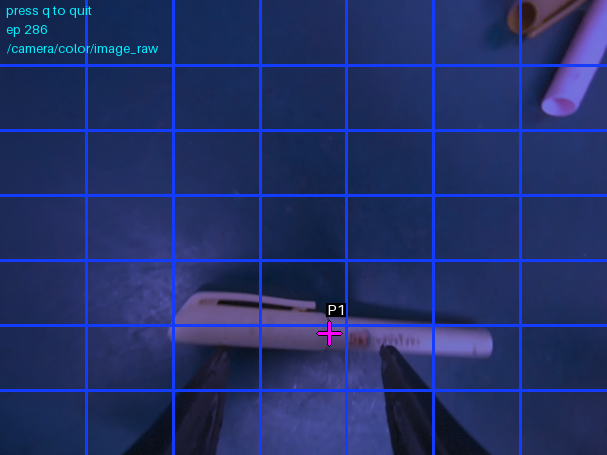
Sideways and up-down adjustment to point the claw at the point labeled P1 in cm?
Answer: right: 1.1 cm; up: 0.6 cm
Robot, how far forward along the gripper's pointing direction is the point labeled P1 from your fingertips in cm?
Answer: 0.9 cm
